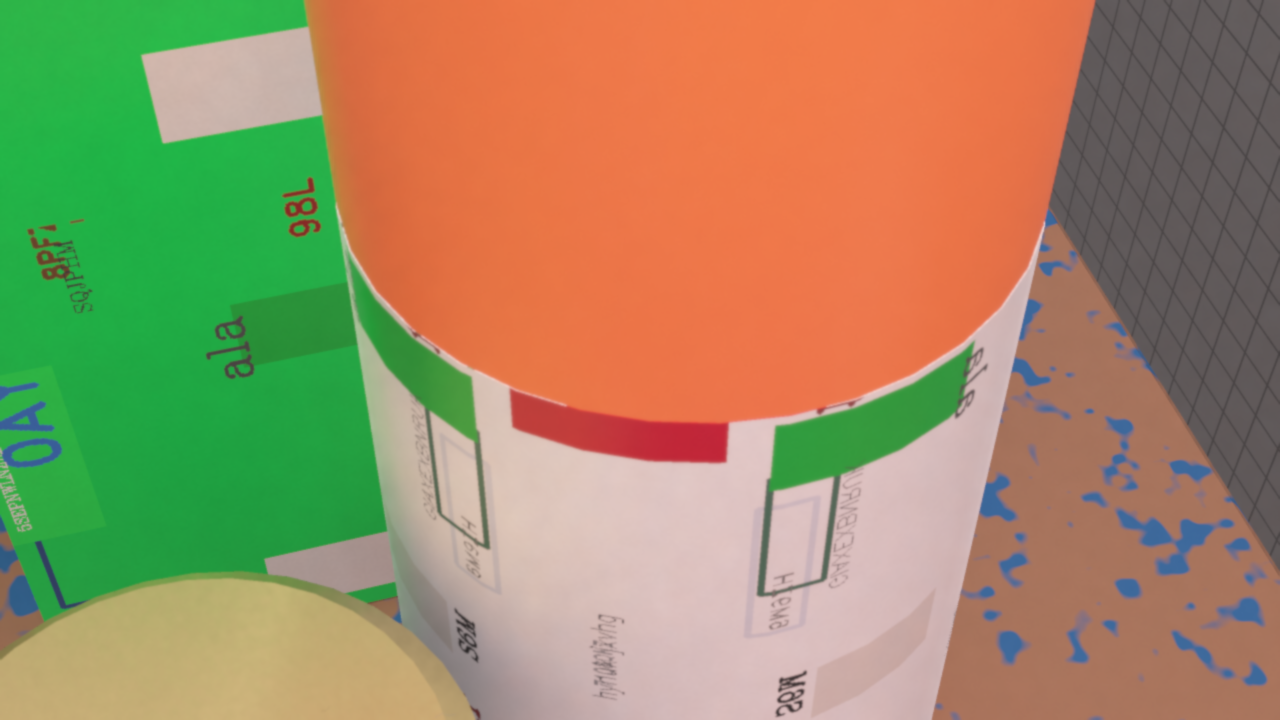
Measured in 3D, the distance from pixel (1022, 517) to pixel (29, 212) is 21.1 cm.
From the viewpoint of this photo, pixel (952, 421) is 21.9 cm away.
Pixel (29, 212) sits 27.6 cm from the camera.
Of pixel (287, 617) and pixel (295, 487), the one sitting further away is pixel (295, 487).
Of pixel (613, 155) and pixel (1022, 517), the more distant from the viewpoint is pixel (1022, 517).
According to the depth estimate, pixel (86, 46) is 25.8 cm from the camera.
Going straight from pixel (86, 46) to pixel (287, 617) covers 8.6 cm.
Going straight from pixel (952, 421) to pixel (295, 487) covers 15.7 cm.
